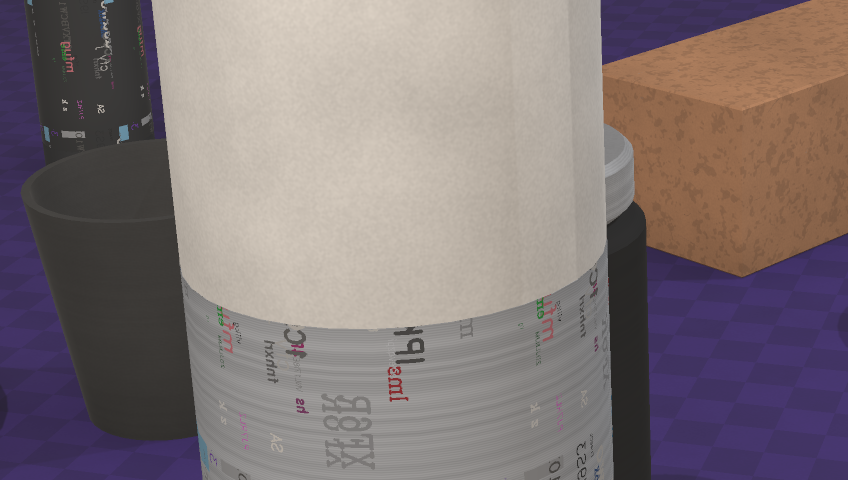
Input: Note to self: check how much farther the surface at (781, 210) is from the camera than the surface at (534, 302).
A: 41 centimetres
B: 29 centimetres
Output: A
Input: How far into the scene is the surface at (428, 233), counting from the camera?
A: 21 centimetres
B: 37 centimetres
C: 11 centimetres
Output: B
Input: Compared with the surface at (491, 197), is the surface at (111, 356) farther from the camera?
A: No
B: Yes
Output: B
Input: How far off is the surface at (111, 356) from the surface at (489, 254)?
A: 273 centimetres
B: 134 centimetres
C: 66 centimetres
D: 32 centimetres
Output: D
